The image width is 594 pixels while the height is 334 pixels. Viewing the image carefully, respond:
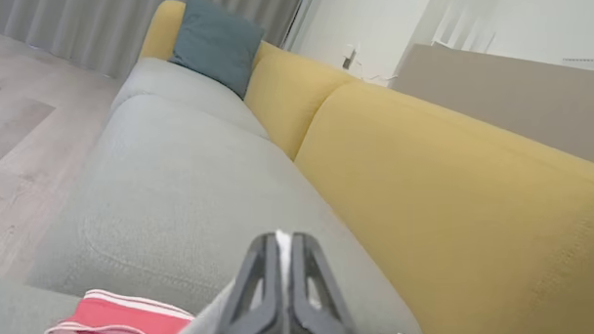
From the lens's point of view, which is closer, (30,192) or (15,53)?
(30,192)

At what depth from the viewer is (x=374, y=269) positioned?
0.864 metres

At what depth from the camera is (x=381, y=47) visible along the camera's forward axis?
216.1cm

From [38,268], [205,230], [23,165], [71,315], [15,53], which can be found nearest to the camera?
[71,315]

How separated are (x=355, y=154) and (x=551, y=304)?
2.306 feet

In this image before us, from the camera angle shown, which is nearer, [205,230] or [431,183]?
[205,230]

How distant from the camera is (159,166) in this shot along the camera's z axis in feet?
2.791

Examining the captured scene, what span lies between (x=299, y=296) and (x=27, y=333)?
321 millimetres

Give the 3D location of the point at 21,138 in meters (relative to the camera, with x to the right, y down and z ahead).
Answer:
(-0.983, -0.104, 1.680)

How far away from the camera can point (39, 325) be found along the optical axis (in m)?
0.337

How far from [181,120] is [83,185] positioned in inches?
21.35

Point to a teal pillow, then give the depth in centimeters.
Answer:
(214,46), 268.0 centimeters

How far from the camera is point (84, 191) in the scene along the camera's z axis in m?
0.699

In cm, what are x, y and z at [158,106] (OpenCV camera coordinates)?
(-39.0, -16.8, 135.4)

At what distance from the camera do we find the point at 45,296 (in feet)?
1.257

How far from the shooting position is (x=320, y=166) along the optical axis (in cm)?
146.4

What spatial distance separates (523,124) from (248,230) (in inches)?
33.40

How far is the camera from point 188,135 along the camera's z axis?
1.131m
